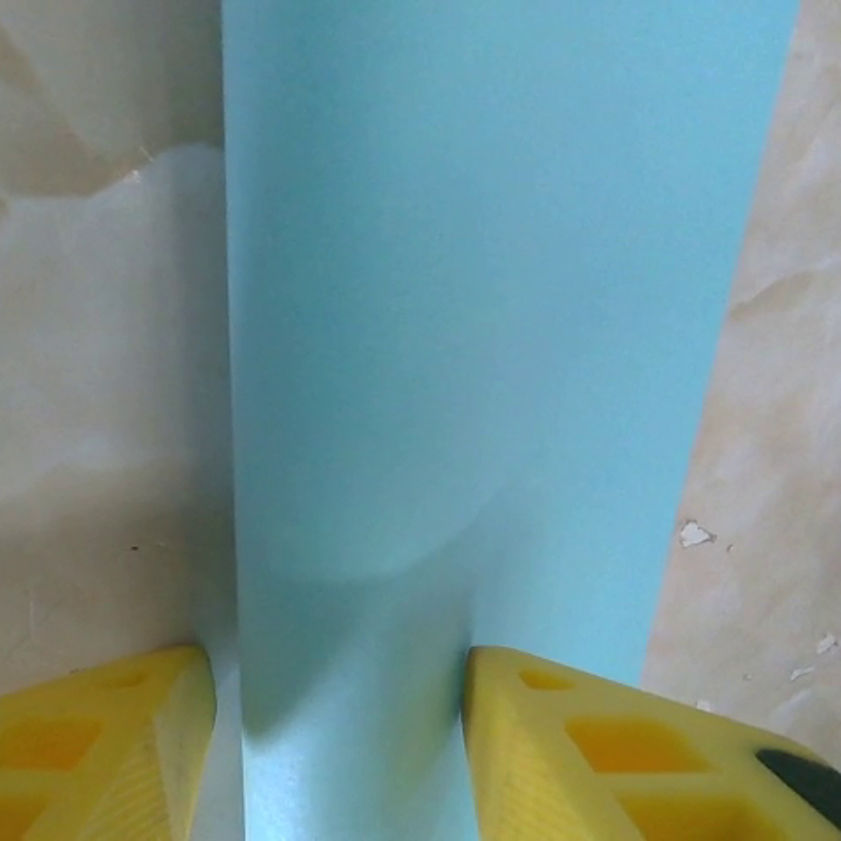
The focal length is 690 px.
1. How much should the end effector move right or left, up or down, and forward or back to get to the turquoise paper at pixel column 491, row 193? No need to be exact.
2 centimeters right, then 6 centimeters up, then 1 centimeter forward
